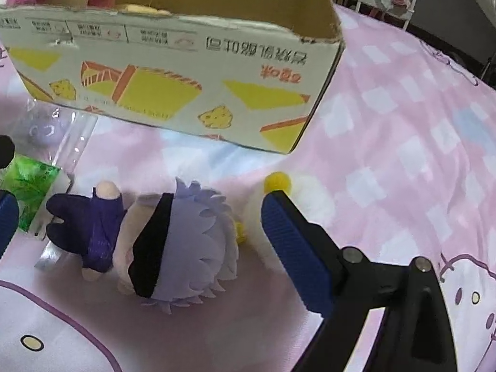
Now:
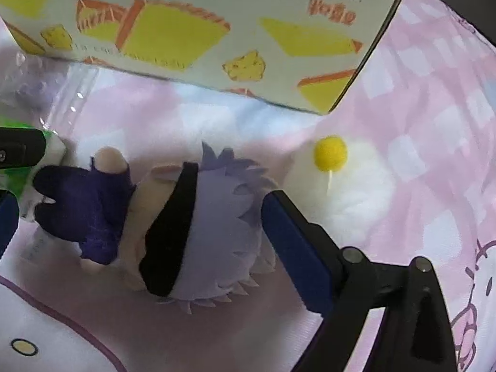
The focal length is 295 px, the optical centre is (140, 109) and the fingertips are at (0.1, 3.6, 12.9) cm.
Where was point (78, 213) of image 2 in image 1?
[82, 230]
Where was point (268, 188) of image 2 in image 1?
[227, 211]
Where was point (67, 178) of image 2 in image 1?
[73, 204]
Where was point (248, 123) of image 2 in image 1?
[219, 162]
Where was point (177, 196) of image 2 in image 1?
[156, 217]
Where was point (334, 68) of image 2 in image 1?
[288, 117]
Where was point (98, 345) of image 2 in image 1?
[95, 341]
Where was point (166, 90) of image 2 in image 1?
[153, 135]
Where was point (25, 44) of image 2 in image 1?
[36, 92]
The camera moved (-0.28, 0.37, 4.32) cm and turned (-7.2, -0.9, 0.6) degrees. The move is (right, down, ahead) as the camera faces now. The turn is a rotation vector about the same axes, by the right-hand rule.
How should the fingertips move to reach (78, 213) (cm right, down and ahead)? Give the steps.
Match in image 1: (82, 230)
Lens distortion: too large to triangulate
Estimated depth ≈ 11.9 cm
Right of the camera ≈ -2.6 cm
Down from the camera ≈ 4.5 cm
Offset = (right, down, depth) − fingertips = (-2.6, 4.5, 11.9) − (0.1, 3.6, 12.9) = (-2.7, 0.9, -1.0) cm
Between the fingers? maybe
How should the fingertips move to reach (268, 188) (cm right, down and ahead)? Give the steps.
Match in image 1: (227, 211)
Lens distortion: too large to triangulate
Estimated depth ≈ 11.0 cm
Right of the camera ≈ 5.3 cm
Down from the camera ≈ 3.3 cm
Offset = (right, down, depth) − fingertips = (5.3, 3.3, 11.0) − (0.1, 3.6, 12.9) = (5.2, -0.3, -1.9) cm
Between the fingers? no
